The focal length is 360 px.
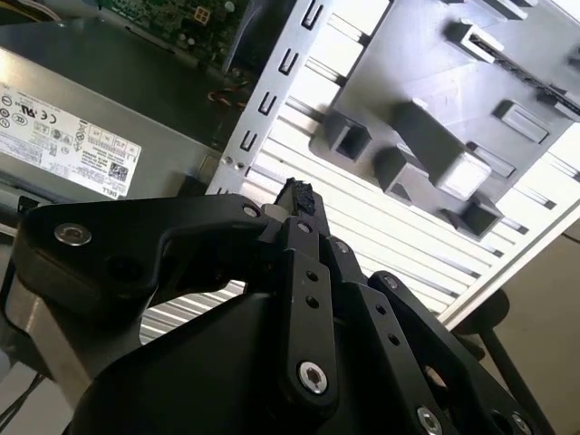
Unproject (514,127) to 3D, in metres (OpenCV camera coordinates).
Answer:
(0.217, -0.086, 0.343)

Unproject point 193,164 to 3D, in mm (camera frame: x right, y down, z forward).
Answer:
(-56, -31, 211)

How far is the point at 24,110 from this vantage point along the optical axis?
0.196 meters

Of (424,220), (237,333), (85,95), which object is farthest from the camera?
(424,220)

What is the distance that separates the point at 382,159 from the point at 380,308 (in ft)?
0.976

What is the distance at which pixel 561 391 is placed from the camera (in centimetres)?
199.9

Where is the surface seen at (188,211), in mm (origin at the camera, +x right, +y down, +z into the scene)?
(-27, -1, 96)

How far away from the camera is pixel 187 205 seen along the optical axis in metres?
0.098

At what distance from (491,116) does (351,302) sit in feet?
1.077

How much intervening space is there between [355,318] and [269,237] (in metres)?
0.037

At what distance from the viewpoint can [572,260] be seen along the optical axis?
1.500m

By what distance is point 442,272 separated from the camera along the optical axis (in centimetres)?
46.1

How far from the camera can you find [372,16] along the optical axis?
307 millimetres

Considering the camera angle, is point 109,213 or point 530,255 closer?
point 109,213

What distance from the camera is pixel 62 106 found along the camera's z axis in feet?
0.637

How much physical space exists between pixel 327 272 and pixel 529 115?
341mm

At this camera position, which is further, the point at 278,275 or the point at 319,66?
the point at 319,66

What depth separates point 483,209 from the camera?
38.1cm

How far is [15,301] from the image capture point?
0.233 ft

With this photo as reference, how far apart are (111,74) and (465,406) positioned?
0.242 m

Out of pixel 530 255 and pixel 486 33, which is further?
pixel 530 255

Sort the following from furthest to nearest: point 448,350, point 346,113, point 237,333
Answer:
point 346,113 > point 448,350 > point 237,333

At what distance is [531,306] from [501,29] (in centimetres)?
173.2
